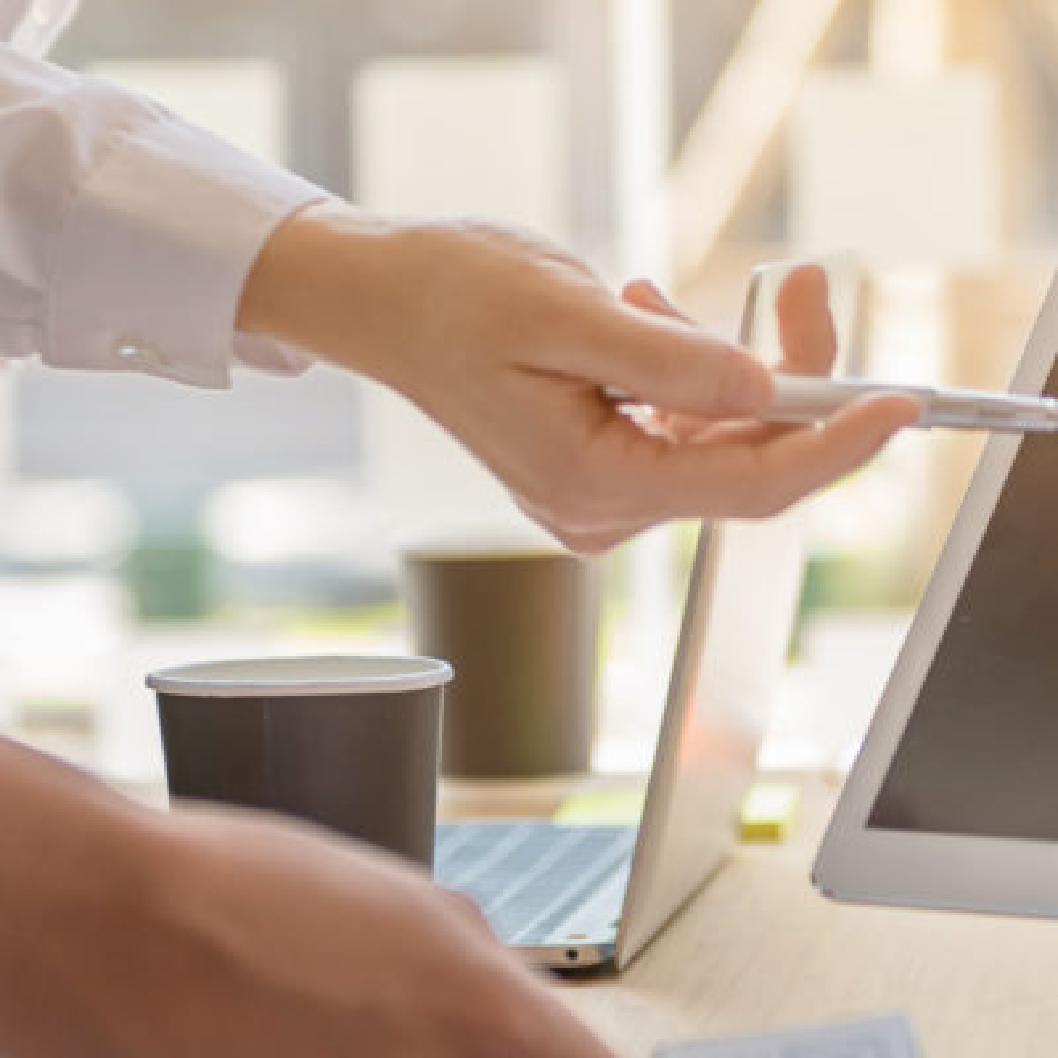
Judging from the image, how far is the laptop located at (686, 776) from the point at (358, 723), in centimeters?
=> It's about 12.7 cm.
How far from the point at (141, 874) is the point at (93, 133), in centimeters?
=> Roughly 38.6 cm.
What's the z-distance of the laptop from the camera, in centimeters?
=> Around 121.0 cm.
How far back from the lens is the point at (651, 482), in centimeters?
=> The depth is 107.5 cm.
Work out whether the point at (141, 874) or the point at (93, 133) is the more distant one.
=> The point at (93, 133) is deeper.
I'd like the distance from the camera to the point at (358, 723). Answer in centimeters.
=> Looks like 112.2 cm.
